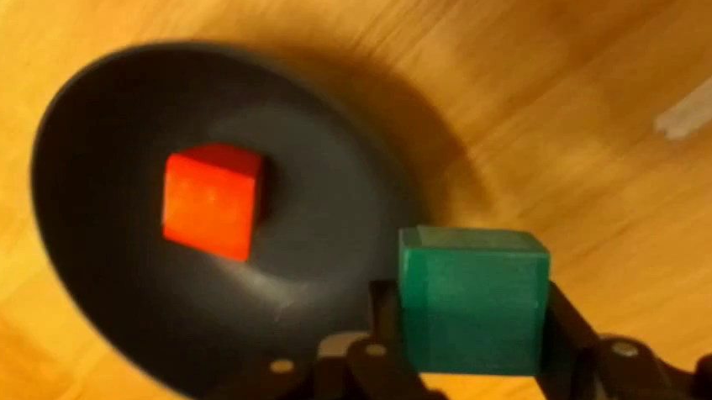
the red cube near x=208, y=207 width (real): 5 centimetres
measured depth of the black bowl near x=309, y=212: 31 centimetres
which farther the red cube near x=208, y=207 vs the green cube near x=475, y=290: the red cube
